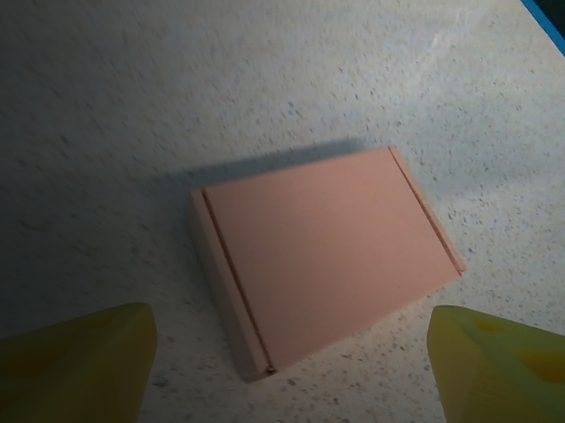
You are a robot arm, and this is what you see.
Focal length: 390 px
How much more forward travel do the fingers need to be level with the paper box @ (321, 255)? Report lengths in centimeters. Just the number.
11.1
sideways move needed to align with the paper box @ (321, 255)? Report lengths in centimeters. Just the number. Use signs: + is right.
1.7
